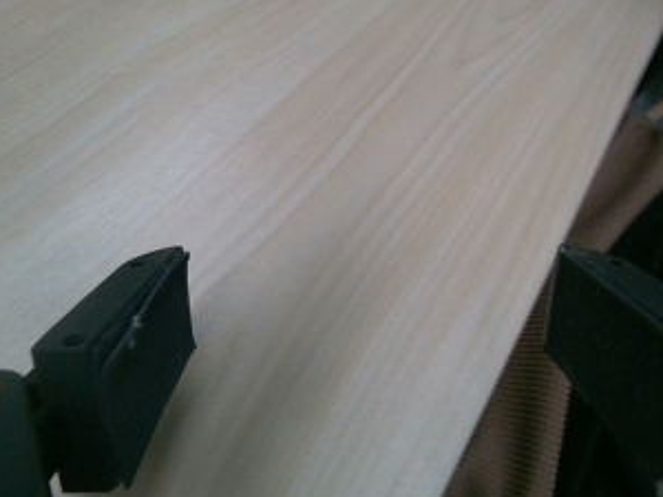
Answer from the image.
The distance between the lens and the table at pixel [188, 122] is 5.6 inches.
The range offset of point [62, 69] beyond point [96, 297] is 2.3 inches.
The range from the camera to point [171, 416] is 4.5 inches.
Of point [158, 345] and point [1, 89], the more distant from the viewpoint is point [1, 89].
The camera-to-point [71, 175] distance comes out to 4.9 inches.
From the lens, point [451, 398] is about 5.5 inches away.
